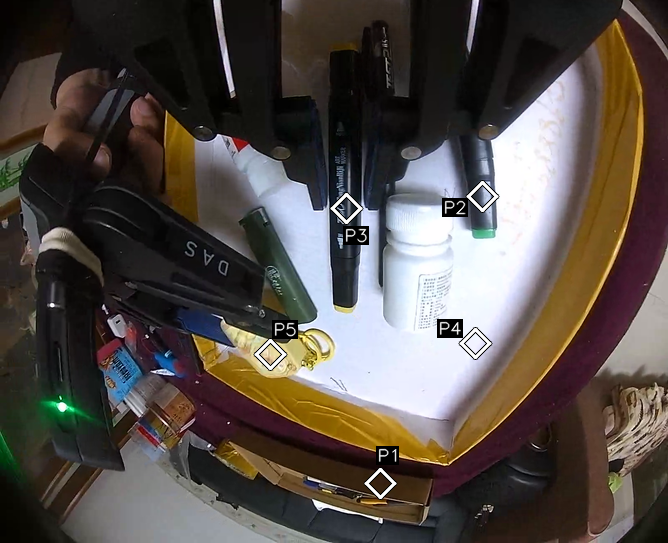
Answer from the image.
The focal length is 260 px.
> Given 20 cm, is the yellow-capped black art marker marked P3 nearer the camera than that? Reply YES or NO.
YES
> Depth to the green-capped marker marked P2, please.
9.6 cm
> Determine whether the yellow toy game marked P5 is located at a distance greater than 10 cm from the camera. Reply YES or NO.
YES
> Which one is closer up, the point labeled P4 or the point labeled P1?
the point labeled P4
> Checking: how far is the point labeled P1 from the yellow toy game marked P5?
22.1 cm
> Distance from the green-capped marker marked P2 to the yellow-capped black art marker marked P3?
6.2 cm
